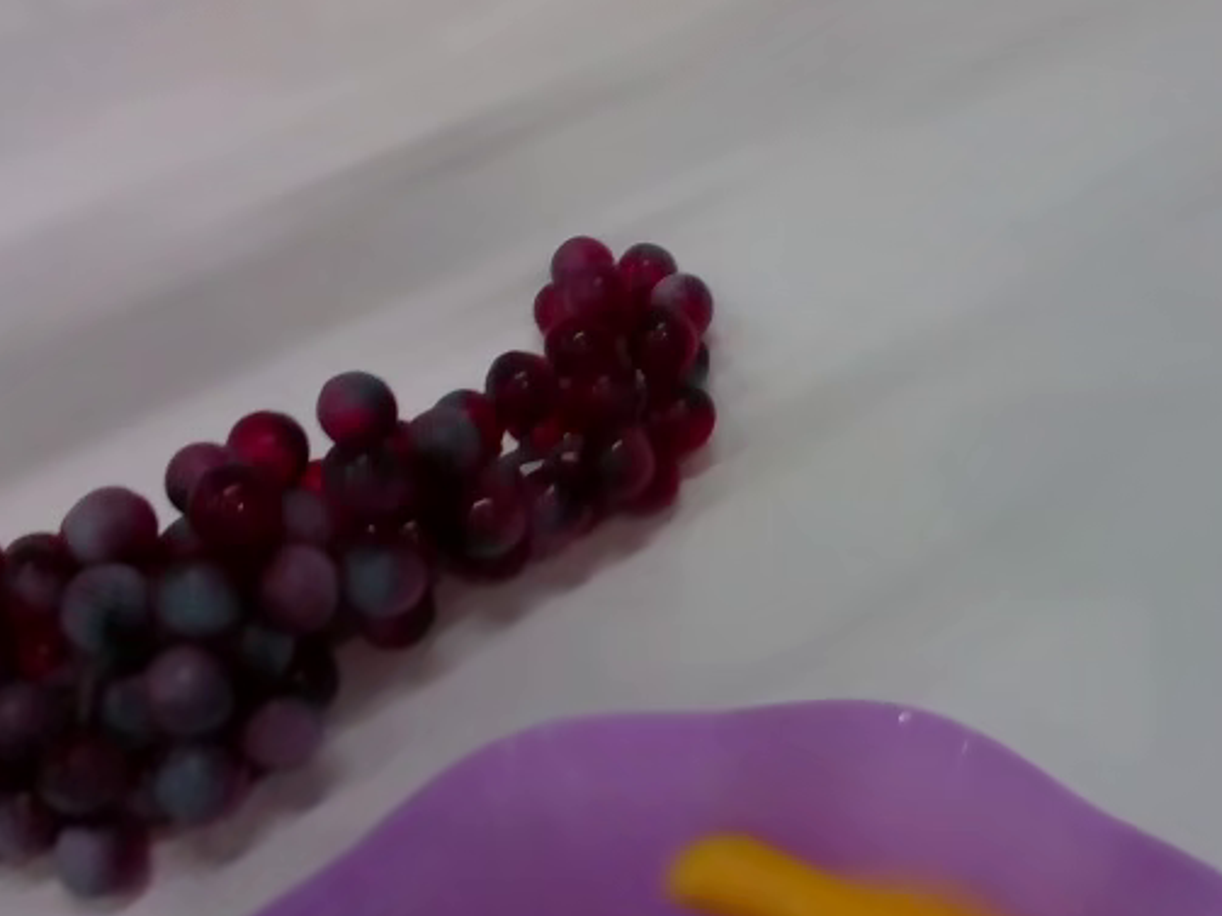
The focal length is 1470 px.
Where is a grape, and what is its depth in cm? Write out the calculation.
Location: (297, 594)
Edges: (298, 545), (298, 632)
Size in the image = 632 − 545 = 87 px
Real size ≈ 1.8 cm
Depth = focal length × real size / size in the image = 1470 × 1.8 / 87 = 30.4 cm
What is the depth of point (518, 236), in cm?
43.0
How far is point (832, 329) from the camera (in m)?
0.403
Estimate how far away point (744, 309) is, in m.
0.409
